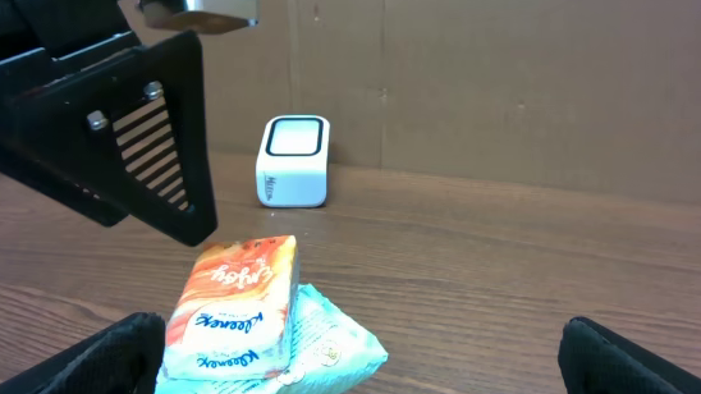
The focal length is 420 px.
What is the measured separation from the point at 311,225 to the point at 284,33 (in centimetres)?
30.7

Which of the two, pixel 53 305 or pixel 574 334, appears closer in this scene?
pixel 574 334

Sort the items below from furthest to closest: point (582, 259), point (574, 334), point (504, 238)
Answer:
point (504, 238) > point (582, 259) > point (574, 334)

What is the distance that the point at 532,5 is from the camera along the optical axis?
0.50 metres

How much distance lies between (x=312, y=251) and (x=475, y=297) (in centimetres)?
17.4

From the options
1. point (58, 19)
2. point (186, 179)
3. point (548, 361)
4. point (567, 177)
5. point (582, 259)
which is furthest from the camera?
point (567, 177)

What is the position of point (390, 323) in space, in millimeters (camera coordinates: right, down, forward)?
(35, 107, 354)

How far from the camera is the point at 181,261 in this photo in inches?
17.33

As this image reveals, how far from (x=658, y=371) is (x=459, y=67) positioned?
0.54m

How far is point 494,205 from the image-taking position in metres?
0.54

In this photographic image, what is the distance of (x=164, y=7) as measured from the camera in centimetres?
18.1

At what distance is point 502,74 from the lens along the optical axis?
54.3 cm

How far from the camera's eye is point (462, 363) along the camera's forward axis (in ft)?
1.03

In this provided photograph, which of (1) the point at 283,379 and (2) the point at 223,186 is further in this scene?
(2) the point at 223,186

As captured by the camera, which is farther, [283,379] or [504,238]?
[504,238]

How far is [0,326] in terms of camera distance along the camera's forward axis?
36.0 centimetres

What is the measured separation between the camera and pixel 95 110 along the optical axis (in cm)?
13.0

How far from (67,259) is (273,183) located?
23.2 centimetres

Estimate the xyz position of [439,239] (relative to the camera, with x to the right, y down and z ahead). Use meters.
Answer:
(0.101, 0.048, 0.469)

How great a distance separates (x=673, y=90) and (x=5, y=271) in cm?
77.6

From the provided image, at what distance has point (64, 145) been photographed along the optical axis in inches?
4.91

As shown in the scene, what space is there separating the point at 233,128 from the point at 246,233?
0.29 m

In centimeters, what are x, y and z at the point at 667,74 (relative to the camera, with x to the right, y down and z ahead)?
(38.5, -14.8, 48.3)
